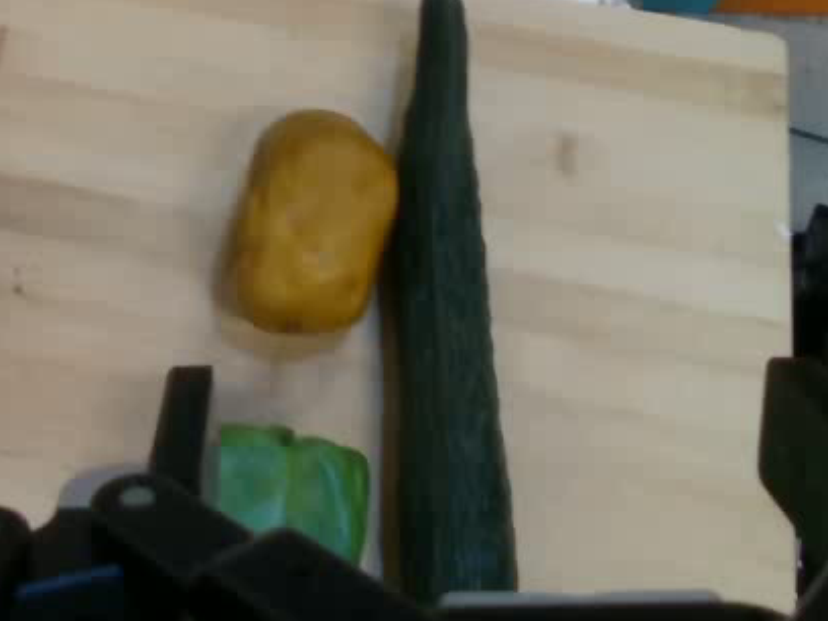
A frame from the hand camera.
how wide the potato at (x=309, y=224) is in mm? A rough figure will do.
56

What is the true length of the potato at (x=309, y=224), not its size in pixels in mm? A rough figure will do.
88

Which of the potato at (x=309, y=224) and the pepper at (x=297, y=486) is the camera farther from?
potato

Estimate how far from the lens the cucumber at (x=449, y=309) is. Give it in mm. A rough figure will do.
439

